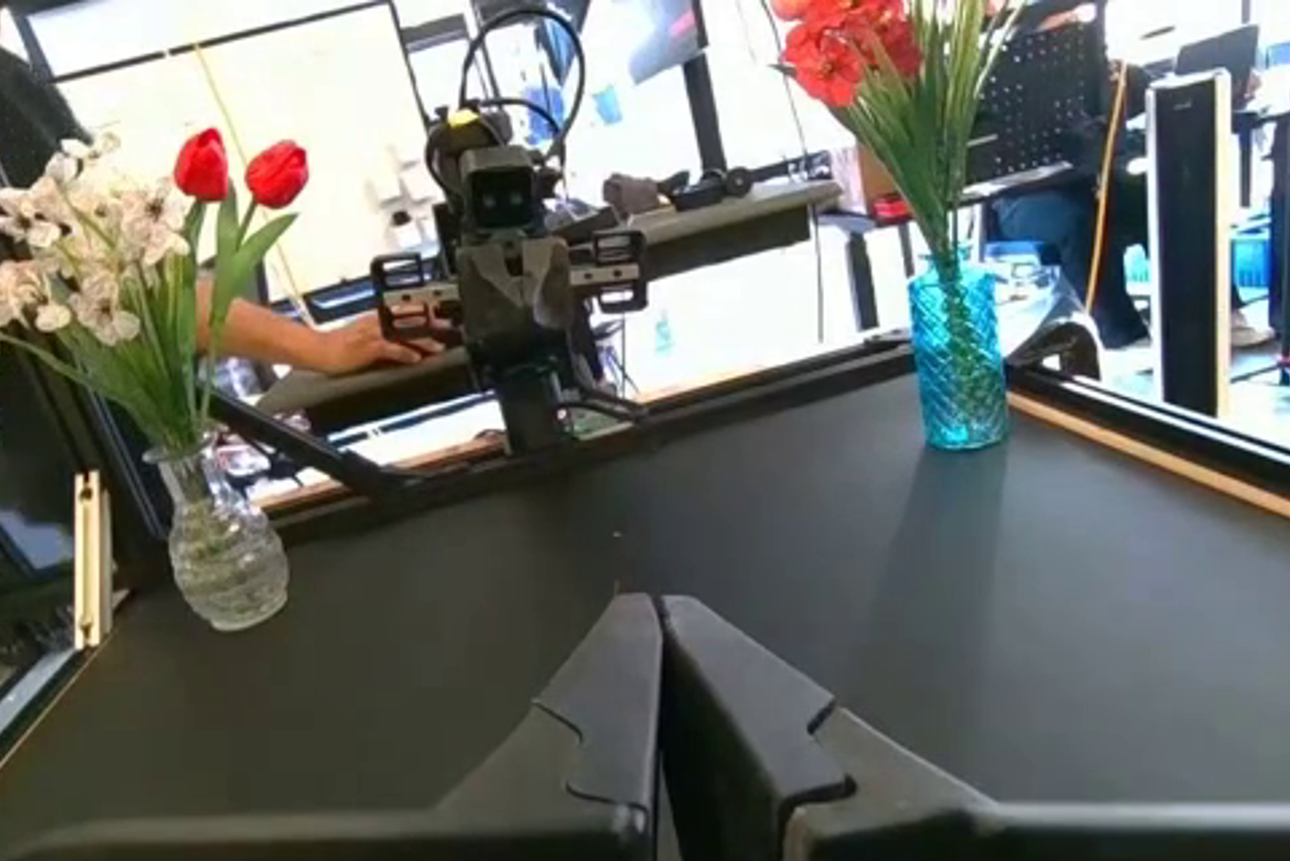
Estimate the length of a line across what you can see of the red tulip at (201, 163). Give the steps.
Real size ≈ 4.1 cm
Opposite edges: (201, 132), (201, 199)
Size in pixels = 199 − 132 = 67 px
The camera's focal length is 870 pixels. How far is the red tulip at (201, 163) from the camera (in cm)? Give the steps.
Distance = focal length × real size ÷ size in pixels = 870 × 4.1 ÷ 67 = 53.2 cm
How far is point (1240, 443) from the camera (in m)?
0.466
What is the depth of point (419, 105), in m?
3.055
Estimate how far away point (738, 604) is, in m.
0.472
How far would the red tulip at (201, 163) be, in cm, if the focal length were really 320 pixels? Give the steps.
Distance = focal length × real size ÷ size in pixels = 320 × 4.1 ÷ 67 = 19.6 cm
